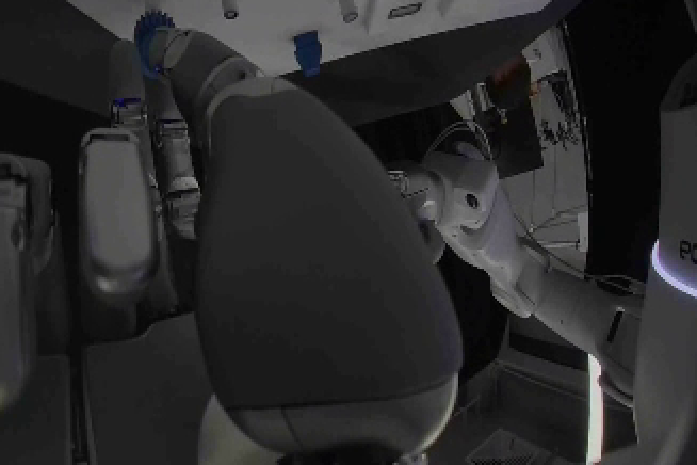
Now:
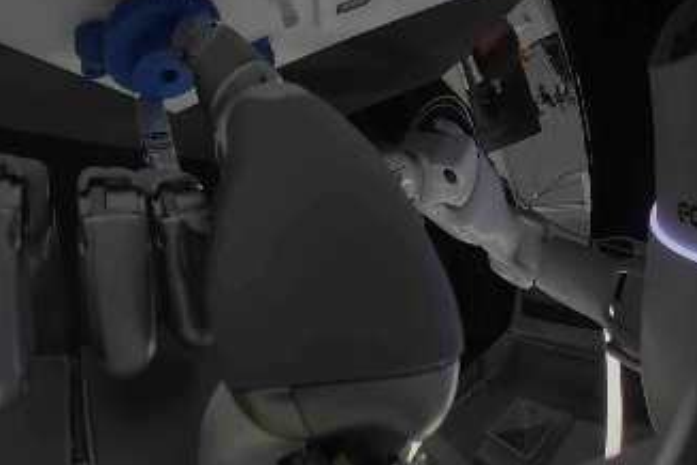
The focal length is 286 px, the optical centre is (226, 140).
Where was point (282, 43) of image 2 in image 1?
[330, 39]
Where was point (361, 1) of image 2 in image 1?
[412, 9]
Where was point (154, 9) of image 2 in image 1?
moved
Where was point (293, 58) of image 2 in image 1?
[337, 56]
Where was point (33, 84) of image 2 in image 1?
[70, 43]
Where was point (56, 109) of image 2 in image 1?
[87, 77]
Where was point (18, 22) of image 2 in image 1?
out of view
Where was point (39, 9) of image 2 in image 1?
out of view
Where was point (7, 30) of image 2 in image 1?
out of view
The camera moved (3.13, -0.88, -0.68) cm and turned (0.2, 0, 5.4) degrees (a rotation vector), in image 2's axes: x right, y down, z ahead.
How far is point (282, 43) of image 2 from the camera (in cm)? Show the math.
In image 1: (330, 39)
Lens distortion: too large to triangulate
Depth ≈ 23.3 cm
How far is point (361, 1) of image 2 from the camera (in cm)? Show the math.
In image 1: (412, 9)
Lens distortion: too large to triangulate
Depth ≈ 17.8 cm
